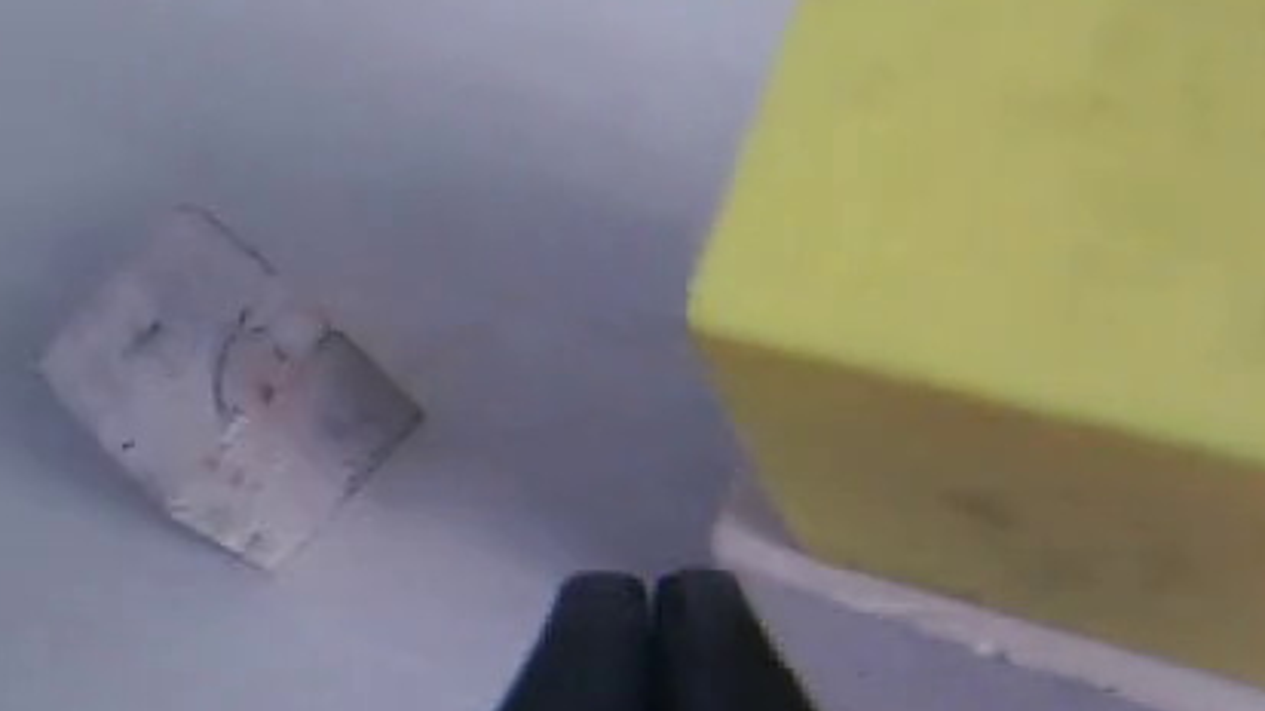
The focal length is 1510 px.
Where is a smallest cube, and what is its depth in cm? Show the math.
Location: (197, 363)
Edges: (109, 280), (338, 502)
Size in pixels = √((338 - 109)² + (502 - 280)²) = 319 px
True size ≈ 5.5 cm
Depth = focal length · true size / size in pixels = 1510 · 5.5 / 319 = 26.0 cm
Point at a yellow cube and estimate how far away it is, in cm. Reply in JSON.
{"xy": [1159, 286], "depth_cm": 10.3}
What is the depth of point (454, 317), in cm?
28.5
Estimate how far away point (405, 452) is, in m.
0.28
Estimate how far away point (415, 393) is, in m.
0.28
